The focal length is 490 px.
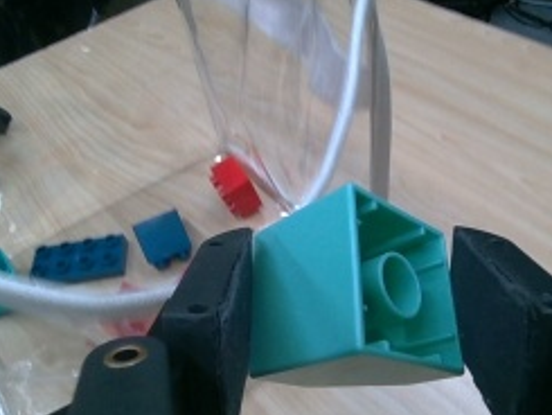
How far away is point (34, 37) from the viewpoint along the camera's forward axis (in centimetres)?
132.1

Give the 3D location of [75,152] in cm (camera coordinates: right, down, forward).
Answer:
(-17.6, -4.8, 44.7)

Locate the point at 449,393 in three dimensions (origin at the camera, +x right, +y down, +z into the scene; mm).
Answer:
(97, 104, 262)

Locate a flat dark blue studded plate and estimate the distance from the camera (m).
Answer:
(79,258), 0.345 m

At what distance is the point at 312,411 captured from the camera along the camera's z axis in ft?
0.872

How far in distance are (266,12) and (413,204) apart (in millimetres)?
173

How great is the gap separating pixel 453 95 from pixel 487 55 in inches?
3.10

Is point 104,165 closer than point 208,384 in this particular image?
No

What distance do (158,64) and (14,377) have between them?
13.57 inches

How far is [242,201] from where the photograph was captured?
0.355 meters

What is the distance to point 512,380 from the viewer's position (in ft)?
0.235

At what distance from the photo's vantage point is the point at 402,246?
119 mm

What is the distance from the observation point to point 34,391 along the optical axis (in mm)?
296

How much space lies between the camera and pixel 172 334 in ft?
0.231

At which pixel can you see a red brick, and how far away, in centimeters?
[235, 186], 34.4 centimeters

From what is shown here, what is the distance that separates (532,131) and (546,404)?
38.3 centimetres

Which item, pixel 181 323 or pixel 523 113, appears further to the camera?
pixel 523 113

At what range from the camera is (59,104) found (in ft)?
1.643
